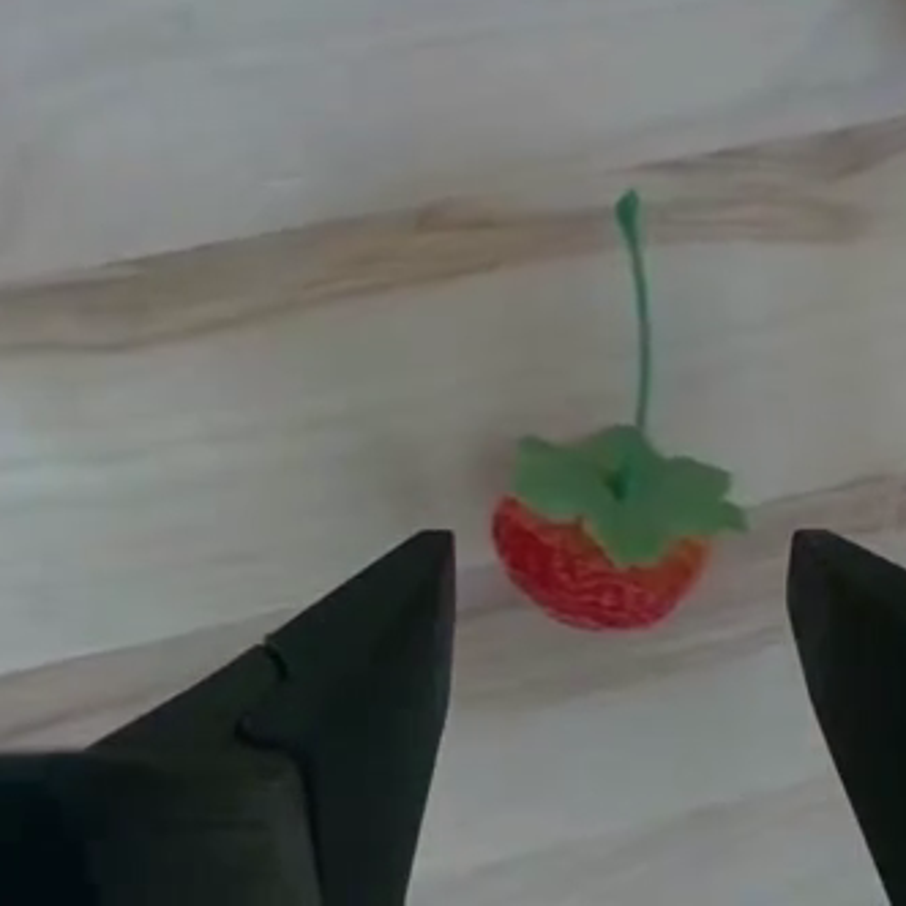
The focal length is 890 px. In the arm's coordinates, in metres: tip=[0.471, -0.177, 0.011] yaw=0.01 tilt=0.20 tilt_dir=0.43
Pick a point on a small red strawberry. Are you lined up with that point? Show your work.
Small red strawberry: at (598, 544)
Going straight down, the gripper lands at: (632, 576)
Offset right in the image: about -0.004 m
Offset up in the image: about 0.005 m
Image right, in the arm's axes = (cos(yaw), sin(yaw)) = (cos(0.01), sin(0.01)) = (1.000, 0.010)
Image up, in the arm's axes = (-sin(yaw), cos(yaw)) = (-0.010, 1.000)
Move = offset right * image right + offset up * image up = -0.004 * (1.000, 0.010) + 0.005 * (-0.010, 1.000) = (-0.004, 0.005) m
Goal = tip + move = (0.471, -0.177) + (-0.004, 0.005) = (0.467, -0.172) m
Distance to move = sqrt((-0.004)^2 + 0.005^2) = 0.006 m
Lined up (within 0.02 m)? 0.006 < 0.02, so yes
